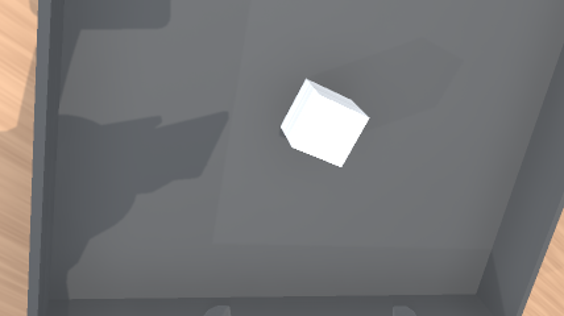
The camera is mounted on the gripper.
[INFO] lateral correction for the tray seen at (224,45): 62 millimeters left
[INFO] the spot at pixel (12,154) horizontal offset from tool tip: 169 millimeters left
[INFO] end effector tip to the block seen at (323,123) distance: 197 millimeters
